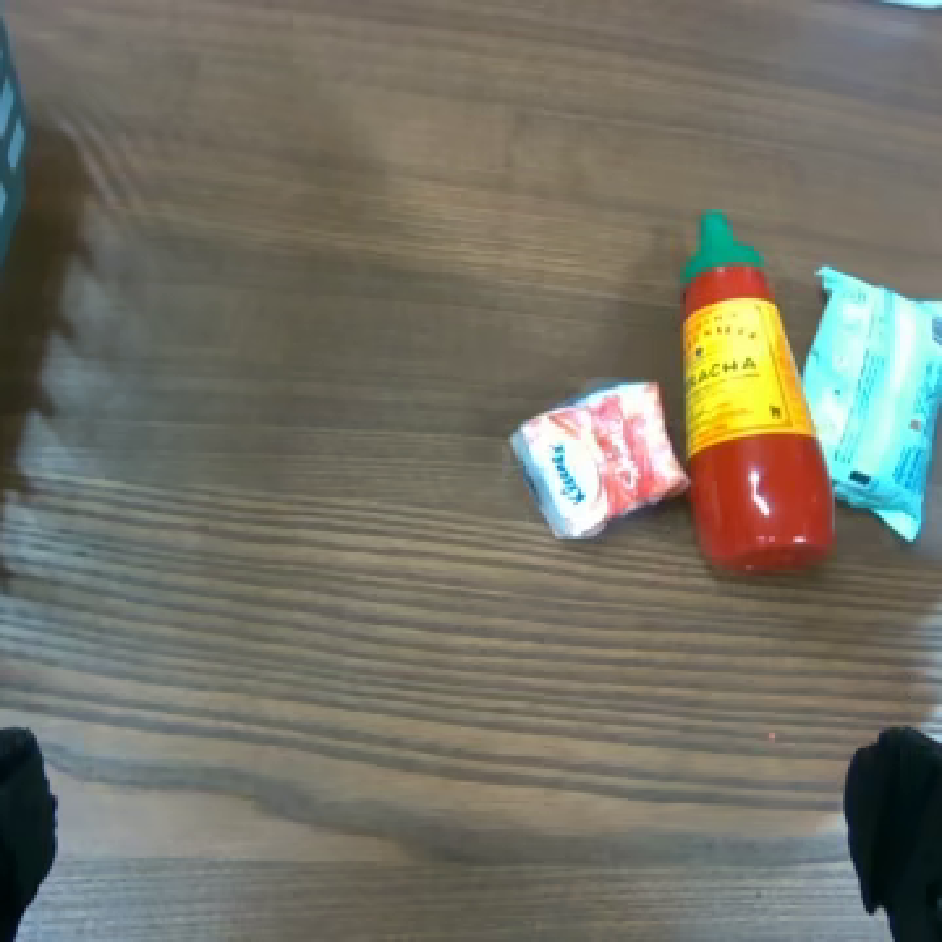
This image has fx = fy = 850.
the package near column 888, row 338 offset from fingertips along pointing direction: 33.3 cm
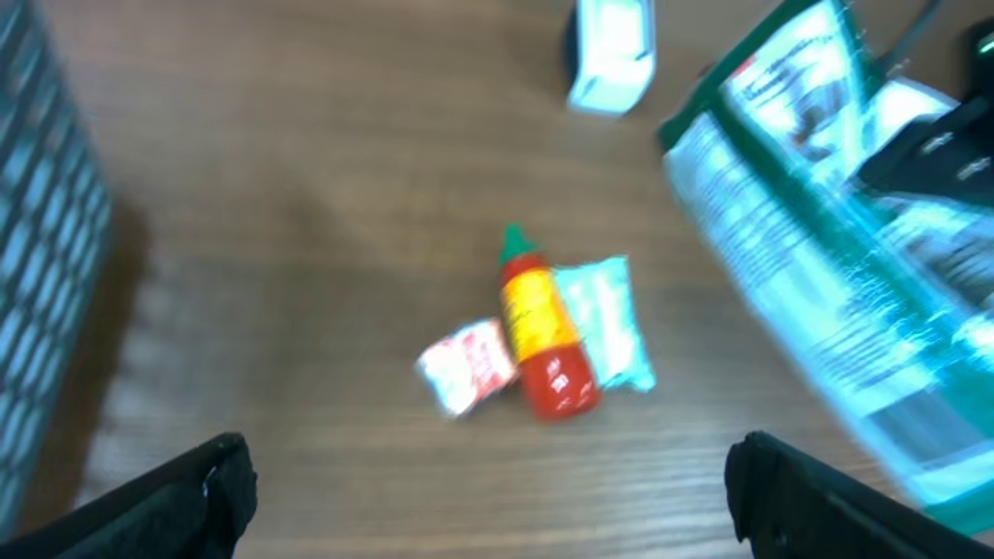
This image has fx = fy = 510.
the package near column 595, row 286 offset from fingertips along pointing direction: 34.1 cm
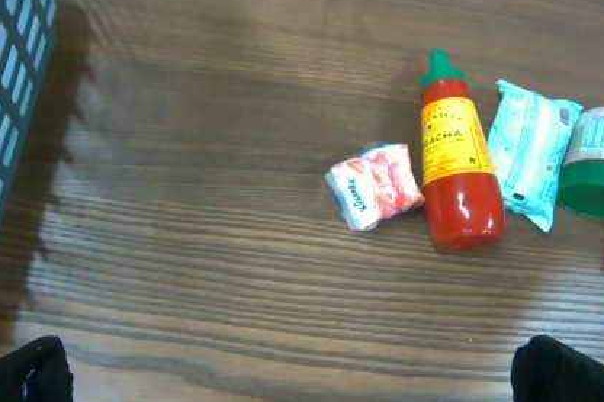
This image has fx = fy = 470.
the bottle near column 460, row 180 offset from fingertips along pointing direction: 26.6 cm
